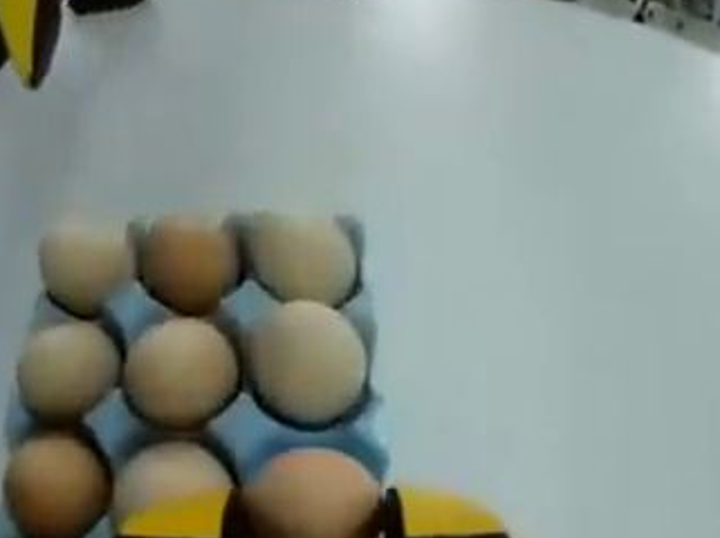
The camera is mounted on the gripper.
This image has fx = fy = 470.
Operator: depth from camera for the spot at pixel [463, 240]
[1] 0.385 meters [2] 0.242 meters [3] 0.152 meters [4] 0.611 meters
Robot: 2
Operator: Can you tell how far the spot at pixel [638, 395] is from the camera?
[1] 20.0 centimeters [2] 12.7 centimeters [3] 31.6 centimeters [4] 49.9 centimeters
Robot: 1
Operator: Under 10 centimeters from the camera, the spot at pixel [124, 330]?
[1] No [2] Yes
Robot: 1
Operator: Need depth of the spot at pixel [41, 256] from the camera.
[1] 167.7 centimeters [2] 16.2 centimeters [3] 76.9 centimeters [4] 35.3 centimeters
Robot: 2
